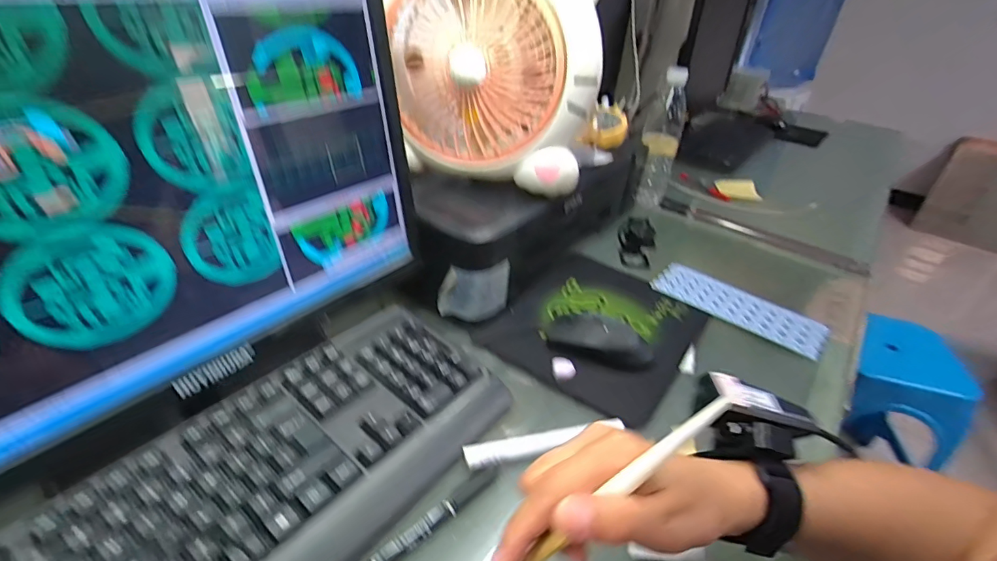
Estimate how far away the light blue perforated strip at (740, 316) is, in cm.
61.3
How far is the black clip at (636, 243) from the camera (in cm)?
68.1
